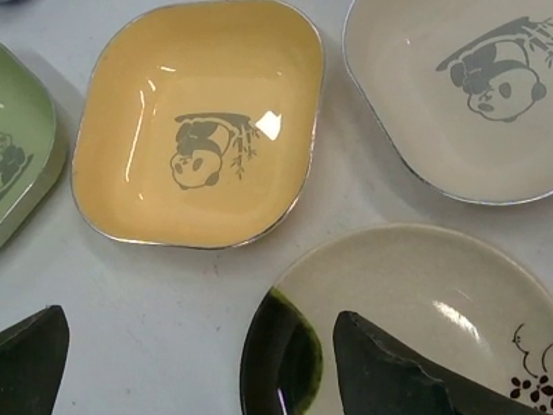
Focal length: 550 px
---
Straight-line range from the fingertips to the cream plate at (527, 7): 25.2 cm.
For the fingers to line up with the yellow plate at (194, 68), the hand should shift 1.2 cm left.
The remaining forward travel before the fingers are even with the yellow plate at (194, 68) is 22.5 cm.
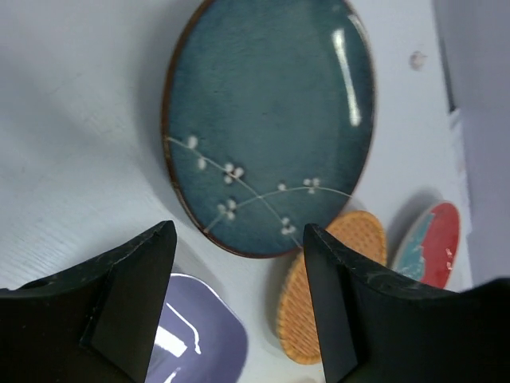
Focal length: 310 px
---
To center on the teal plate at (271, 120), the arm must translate right.
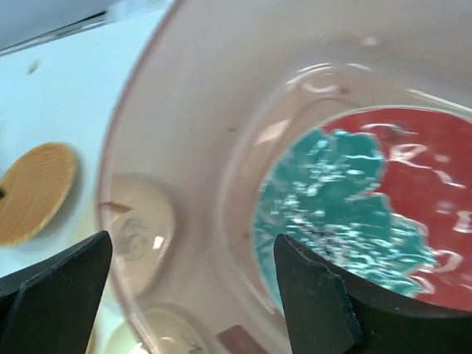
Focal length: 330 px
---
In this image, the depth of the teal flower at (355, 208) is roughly 28.5 cm.
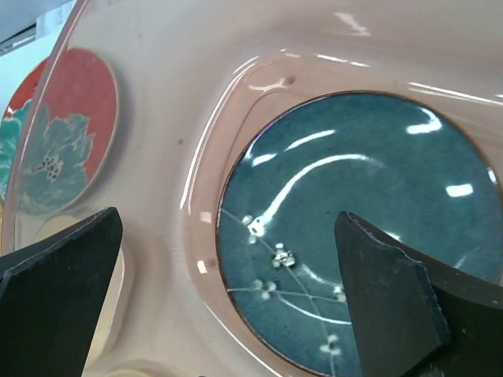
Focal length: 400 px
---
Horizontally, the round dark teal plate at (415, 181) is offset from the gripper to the right.
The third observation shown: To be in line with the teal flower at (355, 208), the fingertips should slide 13.7 cm right.
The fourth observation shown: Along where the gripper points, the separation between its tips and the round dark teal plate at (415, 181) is 9.6 cm.
